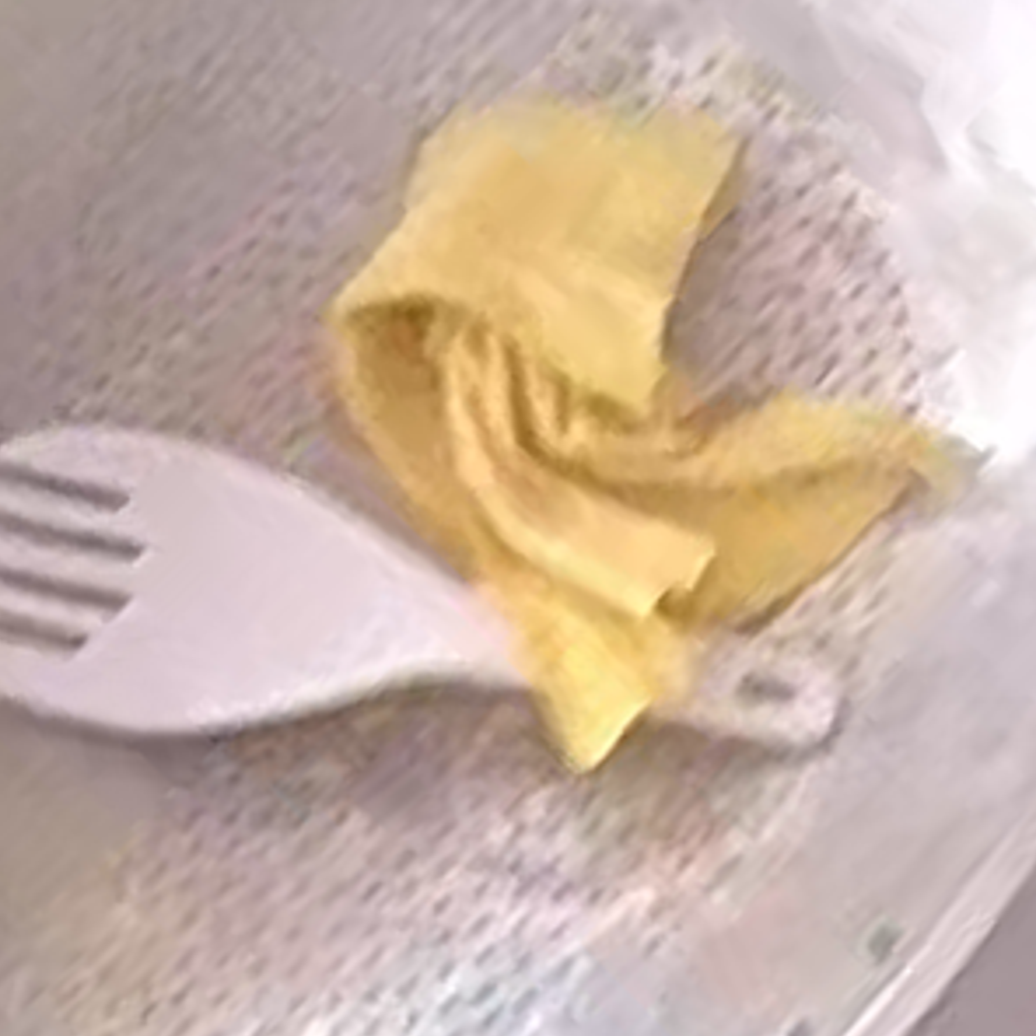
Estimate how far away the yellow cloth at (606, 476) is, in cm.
65.8
